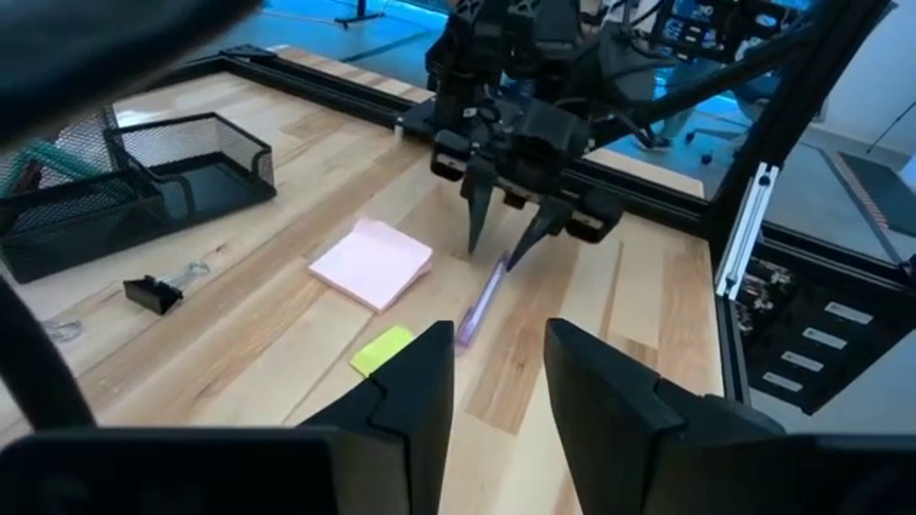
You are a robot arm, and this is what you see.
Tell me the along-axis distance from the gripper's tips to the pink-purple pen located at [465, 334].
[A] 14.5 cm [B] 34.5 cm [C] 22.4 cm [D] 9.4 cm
C
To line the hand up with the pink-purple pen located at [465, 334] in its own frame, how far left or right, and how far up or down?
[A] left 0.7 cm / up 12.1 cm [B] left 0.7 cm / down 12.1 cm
B
